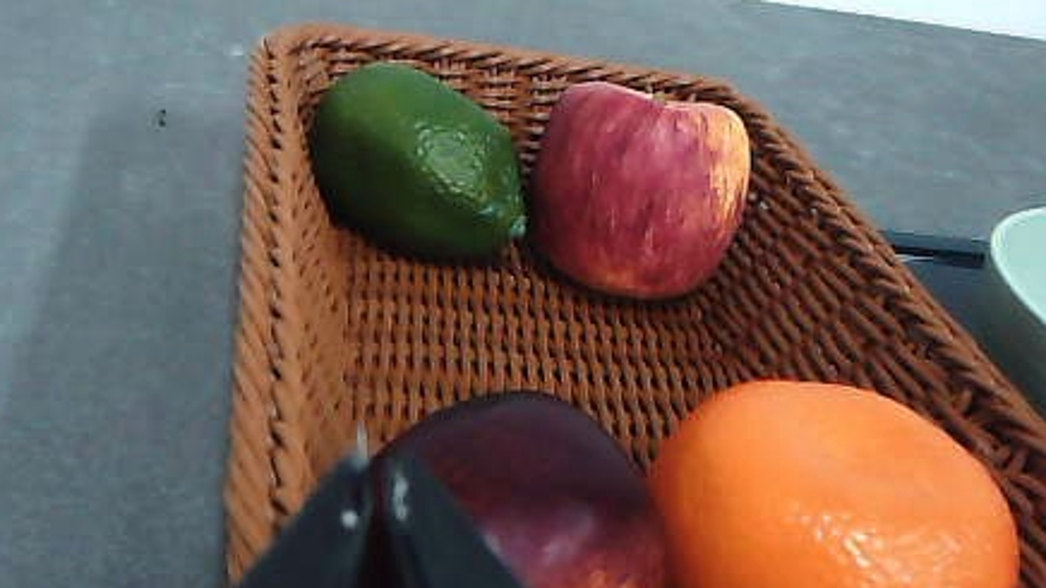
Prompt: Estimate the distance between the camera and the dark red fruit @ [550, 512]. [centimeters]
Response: Around 20.6 centimetres.

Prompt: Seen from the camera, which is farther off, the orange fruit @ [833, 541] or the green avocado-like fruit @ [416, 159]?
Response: The green avocado-like fruit, I'd say.

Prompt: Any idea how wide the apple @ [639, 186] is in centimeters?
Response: Roughly 6.9 centimetres.

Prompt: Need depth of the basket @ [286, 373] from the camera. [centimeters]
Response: Approximately 23.0 centimetres.

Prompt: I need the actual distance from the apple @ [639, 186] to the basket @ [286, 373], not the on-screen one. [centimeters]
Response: Somewhere around 15.6 centimetres.

